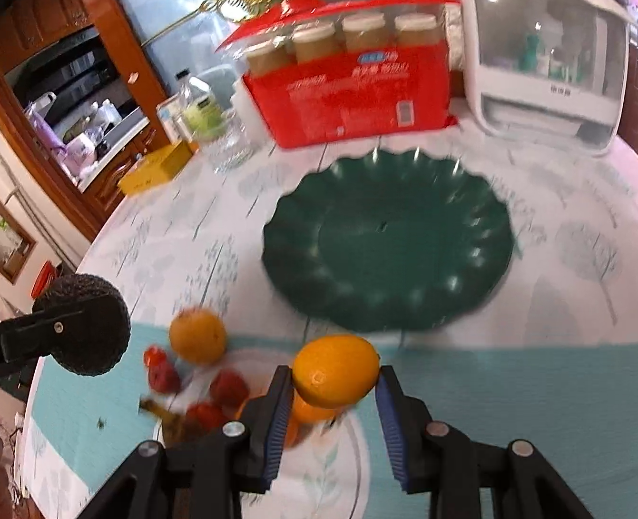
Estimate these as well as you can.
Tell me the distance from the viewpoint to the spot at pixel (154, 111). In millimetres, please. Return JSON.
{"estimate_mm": 606}
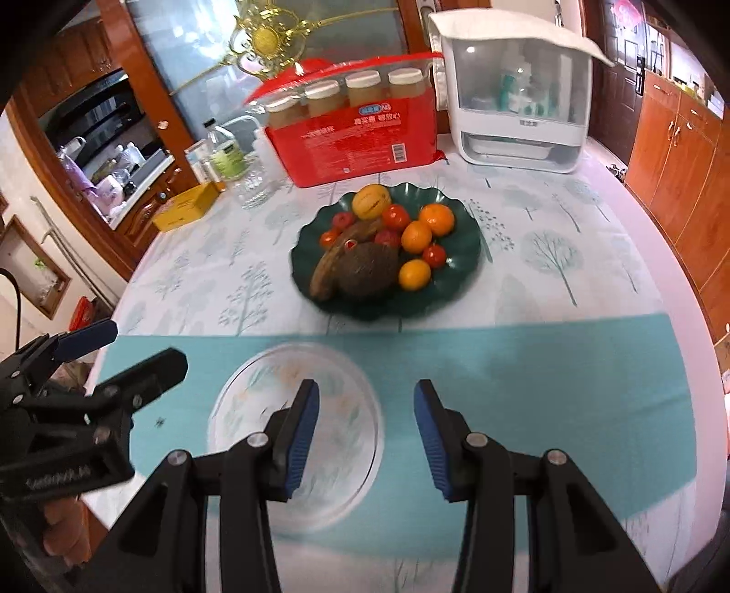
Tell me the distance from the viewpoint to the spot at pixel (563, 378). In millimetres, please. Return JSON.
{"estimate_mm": 223}
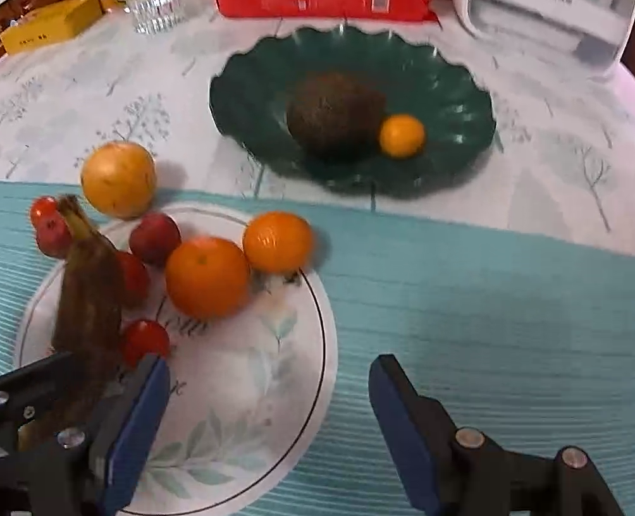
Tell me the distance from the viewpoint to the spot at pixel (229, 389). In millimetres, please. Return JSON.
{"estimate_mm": 192}
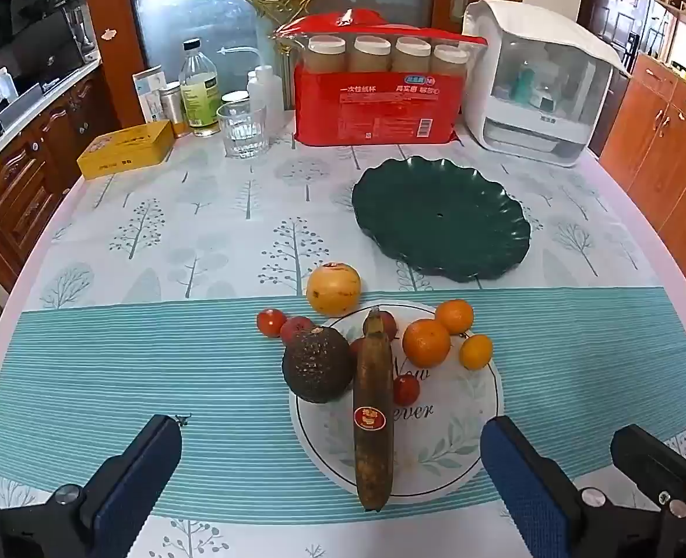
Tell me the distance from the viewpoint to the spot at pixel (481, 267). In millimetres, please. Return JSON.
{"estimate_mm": 405}
